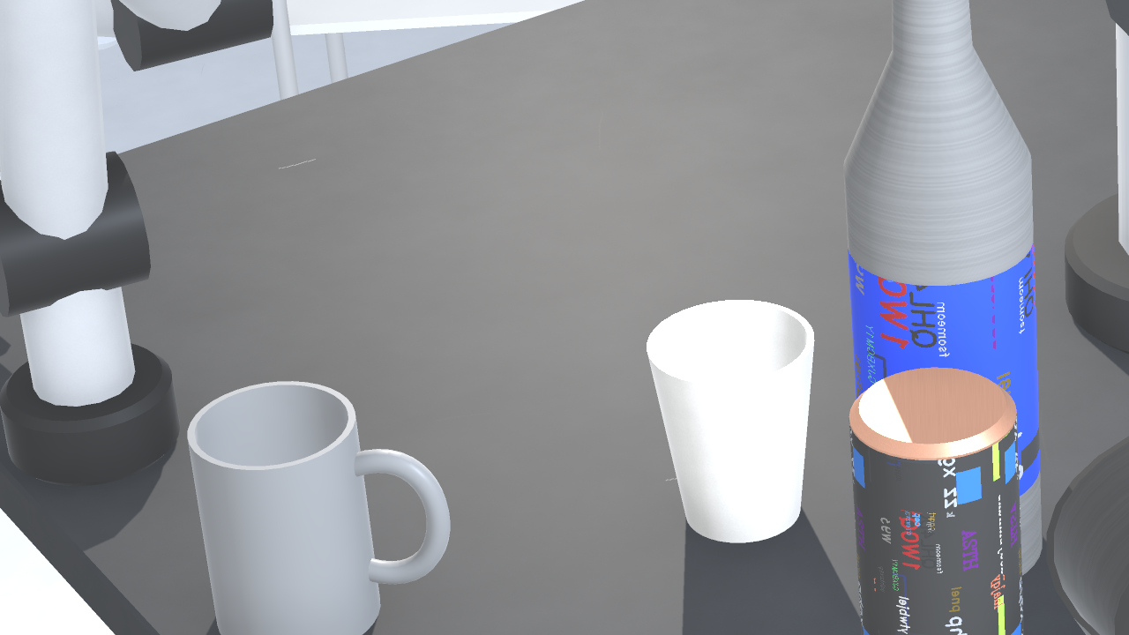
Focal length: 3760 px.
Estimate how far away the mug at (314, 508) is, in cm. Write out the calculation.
Physical size ≈ 10.1 cm
Opposite edges: (202, 526), (441, 488)
Size in pixels = √((441 - 202)² + (526 - 488)²) = 242 px
Distance = focal length · physical size / size in pixels = 3760 · 10.1 / 242 = 156.9 cm
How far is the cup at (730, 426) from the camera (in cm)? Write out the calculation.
Physical size ≈ 10.5 cm
Opposite edges: (730, 300), (730, 541)
Size in pixels = 541 - 300 = 241 px
Distance = focal length · physical size / size in pixels = 3760 · 10.5 / 241 = 163.8 cm
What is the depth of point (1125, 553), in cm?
157.8
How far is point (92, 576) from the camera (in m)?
1.666
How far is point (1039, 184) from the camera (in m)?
1.893
